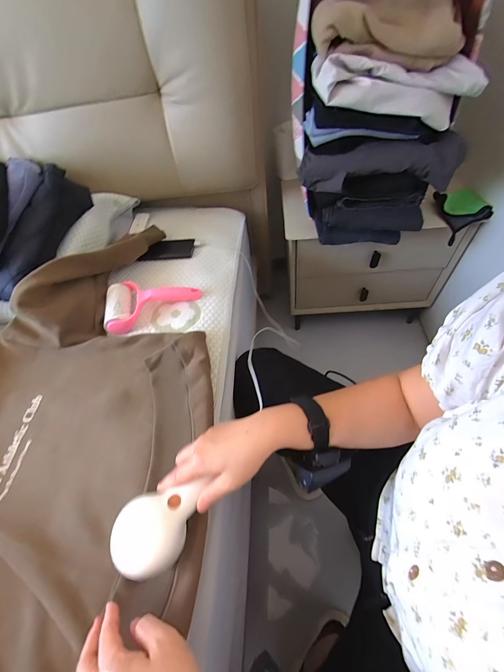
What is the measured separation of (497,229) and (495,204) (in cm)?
8.7

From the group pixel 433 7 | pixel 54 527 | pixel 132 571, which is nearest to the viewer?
pixel 132 571

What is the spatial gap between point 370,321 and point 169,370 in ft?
2.887

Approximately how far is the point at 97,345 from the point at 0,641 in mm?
406

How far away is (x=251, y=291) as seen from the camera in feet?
2.452

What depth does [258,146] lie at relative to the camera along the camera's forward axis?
84.9 cm

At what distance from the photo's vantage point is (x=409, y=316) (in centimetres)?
108.4

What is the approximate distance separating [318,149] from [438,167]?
0.747 ft

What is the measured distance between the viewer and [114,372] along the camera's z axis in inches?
20.48

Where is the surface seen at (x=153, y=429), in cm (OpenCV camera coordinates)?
(-15.7, 14.8, 45.5)

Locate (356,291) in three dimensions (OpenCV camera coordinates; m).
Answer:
(0.344, -0.147, 0.938)

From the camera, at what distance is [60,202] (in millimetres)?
636

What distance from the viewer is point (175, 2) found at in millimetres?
599

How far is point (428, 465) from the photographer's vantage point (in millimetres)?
248

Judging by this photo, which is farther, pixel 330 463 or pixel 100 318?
pixel 100 318

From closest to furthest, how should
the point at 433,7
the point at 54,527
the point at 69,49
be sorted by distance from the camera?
the point at 54,527 → the point at 433,7 → the point at 69,49

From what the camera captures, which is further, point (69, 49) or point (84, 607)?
point (69, 49)

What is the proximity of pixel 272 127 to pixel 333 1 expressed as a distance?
430 mm

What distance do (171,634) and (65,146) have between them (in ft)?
3.095

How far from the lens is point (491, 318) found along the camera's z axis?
0.219 m

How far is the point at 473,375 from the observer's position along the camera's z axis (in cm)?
23.9

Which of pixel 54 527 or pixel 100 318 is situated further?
pixel 100 318

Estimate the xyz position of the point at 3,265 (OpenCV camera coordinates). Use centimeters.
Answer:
(-47.1, -13.4, 54.4)
